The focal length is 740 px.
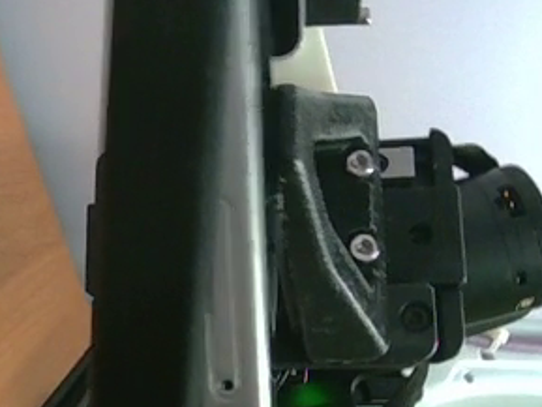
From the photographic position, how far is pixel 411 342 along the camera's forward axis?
0.18 m

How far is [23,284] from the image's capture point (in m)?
0.61

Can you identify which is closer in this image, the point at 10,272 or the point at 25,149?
the point at 10,272

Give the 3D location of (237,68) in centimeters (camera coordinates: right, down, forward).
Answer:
(-0.4, -1.4, 7.8)

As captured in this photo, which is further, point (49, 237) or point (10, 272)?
point (49, 237)

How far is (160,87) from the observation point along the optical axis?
75mm

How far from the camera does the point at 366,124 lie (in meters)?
0.18

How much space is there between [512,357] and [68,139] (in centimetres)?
53.2

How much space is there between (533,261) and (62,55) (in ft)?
1.99

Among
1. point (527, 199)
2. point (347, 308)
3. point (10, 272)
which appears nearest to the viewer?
point (347, 308)

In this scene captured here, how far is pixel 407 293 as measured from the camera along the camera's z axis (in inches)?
7.33

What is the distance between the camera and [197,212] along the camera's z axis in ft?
0.25

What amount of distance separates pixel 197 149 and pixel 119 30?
14 millimetres

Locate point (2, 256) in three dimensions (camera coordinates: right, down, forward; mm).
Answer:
(-222, 43, 586)

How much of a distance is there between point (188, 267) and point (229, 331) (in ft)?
0.03

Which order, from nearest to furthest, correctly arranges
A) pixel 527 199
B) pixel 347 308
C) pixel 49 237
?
pixel 347 308
pixel 527 199
pixel 49 237

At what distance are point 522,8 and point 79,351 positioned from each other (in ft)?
1.76

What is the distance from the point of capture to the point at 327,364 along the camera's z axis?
0.18 m

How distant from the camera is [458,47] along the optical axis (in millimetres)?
755

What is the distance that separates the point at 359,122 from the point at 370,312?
4.5 centimetres

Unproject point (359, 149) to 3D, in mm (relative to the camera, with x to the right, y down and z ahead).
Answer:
(21, -13, 184)

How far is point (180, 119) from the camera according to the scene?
0.246ft

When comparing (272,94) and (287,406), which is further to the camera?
(287,406)
